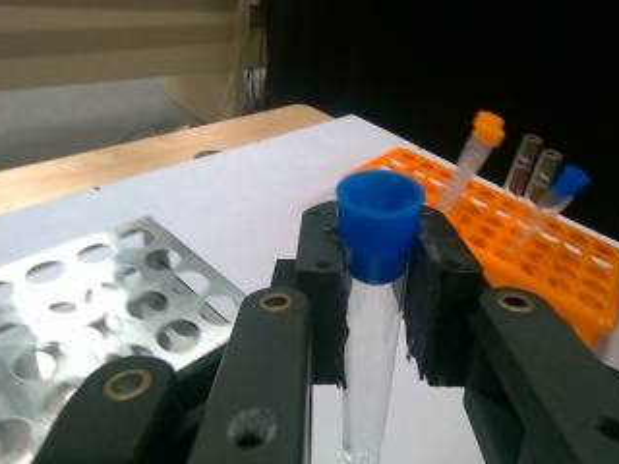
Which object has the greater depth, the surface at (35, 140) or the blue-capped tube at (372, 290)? The surface at (35, 140).
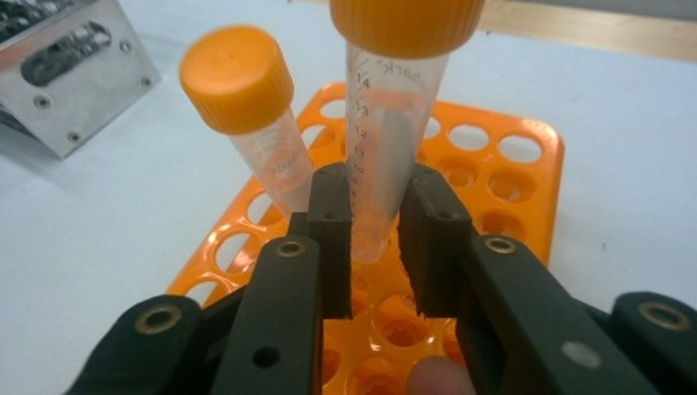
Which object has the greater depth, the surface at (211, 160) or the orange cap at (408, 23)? The surface at (211, 160).
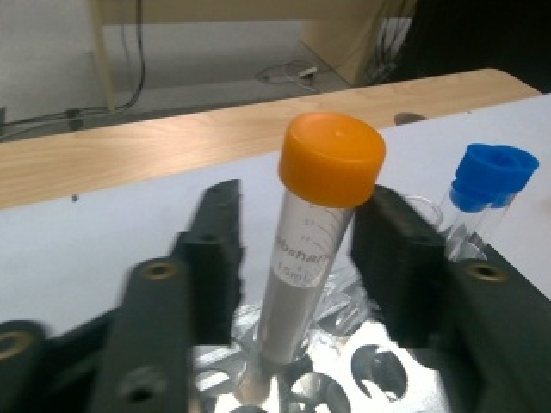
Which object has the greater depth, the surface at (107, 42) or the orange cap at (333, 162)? The surface at (107, 42).
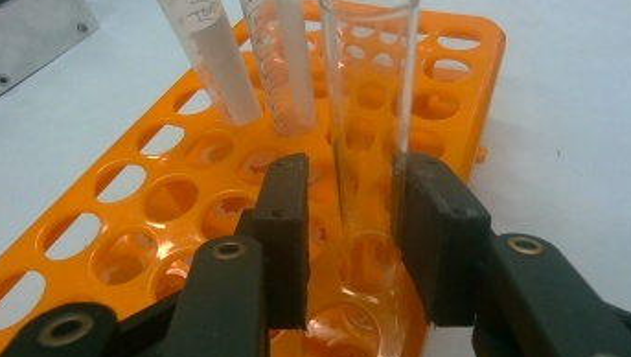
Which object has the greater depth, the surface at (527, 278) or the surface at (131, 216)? The surface at (131, 216).
